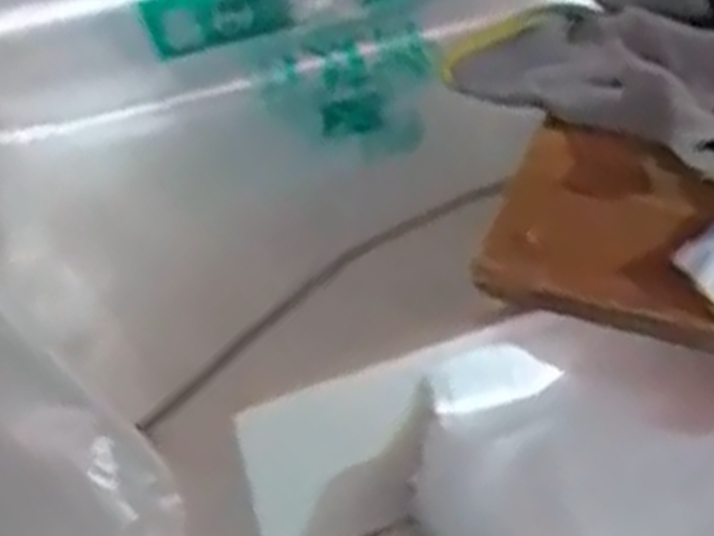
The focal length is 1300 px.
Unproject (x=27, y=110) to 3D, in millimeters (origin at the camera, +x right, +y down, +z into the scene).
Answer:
(-249, -119, 1001)

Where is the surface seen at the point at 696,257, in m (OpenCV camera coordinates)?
(0.120, -0.004, 0.455)

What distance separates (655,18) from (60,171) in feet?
1.995

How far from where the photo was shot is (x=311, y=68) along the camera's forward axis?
103.0cm

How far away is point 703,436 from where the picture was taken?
18.99 inches

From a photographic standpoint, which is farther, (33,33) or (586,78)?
(33,33)

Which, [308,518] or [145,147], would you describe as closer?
[308,518]

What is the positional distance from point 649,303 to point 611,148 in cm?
8.6

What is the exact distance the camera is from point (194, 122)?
1.020 meters

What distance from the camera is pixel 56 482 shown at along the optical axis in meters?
0.440

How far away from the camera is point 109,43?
985 mm

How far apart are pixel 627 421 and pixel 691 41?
15.8 centimetres

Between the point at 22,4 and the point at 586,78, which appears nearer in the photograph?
the point at 586,78

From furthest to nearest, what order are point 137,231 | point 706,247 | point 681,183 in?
point 137,231, point 681,183, point 706,247

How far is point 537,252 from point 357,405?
0.324 ft

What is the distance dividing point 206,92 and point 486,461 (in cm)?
57.7

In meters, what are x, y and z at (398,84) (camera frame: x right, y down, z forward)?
(0.033, -0.146, 1.035)

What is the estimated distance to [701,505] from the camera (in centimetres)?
47.5

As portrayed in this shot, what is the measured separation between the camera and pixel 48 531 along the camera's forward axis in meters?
0.437

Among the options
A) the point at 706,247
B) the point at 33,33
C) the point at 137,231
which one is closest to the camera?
the point at 706,247

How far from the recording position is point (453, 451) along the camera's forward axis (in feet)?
1.686

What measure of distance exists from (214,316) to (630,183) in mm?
548

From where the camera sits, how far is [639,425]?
49.2 cm
